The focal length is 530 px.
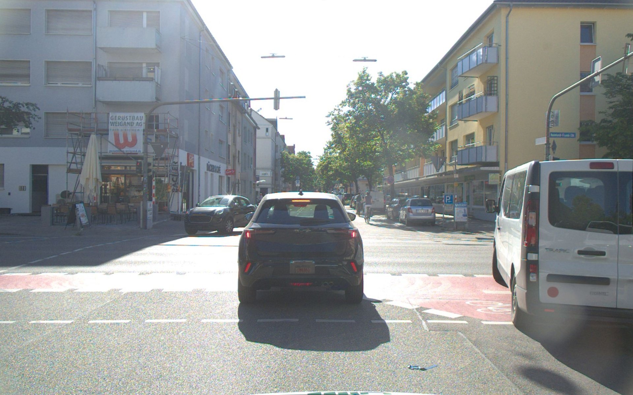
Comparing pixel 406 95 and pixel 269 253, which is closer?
pixel 269 253

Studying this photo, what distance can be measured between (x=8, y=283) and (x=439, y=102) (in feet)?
134

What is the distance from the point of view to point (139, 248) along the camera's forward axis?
14.5 meters

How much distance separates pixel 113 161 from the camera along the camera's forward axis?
30.4 meters

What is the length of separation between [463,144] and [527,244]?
112ft

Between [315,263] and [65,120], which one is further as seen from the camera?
[65,120]

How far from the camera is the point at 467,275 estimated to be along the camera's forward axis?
1018 centimetres

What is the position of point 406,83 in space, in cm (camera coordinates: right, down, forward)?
(661, -829, 4162)

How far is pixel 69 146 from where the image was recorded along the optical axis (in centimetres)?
3039

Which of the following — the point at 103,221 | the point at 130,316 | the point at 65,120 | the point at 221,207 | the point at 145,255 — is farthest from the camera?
the point at 65,120

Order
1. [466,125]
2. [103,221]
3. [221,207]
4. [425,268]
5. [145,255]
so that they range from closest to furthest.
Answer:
[425,268], [145,255], [221,207], [103,221], [466,125]

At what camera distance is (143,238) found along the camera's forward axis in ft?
63.0

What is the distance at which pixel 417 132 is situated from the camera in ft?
131

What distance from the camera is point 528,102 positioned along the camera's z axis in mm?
30868

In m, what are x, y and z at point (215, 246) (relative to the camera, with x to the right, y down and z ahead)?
(-3.06, 1.43, 15.30)

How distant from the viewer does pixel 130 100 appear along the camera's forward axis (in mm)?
29183

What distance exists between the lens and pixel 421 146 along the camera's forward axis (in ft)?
147

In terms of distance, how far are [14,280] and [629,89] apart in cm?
2773

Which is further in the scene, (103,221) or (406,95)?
(406,95)

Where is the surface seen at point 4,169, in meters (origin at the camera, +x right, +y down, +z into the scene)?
(-18.19, -1.37, 30.56)

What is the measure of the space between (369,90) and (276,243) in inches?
1319

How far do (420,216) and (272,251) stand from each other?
22995mm

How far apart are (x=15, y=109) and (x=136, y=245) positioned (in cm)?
1988
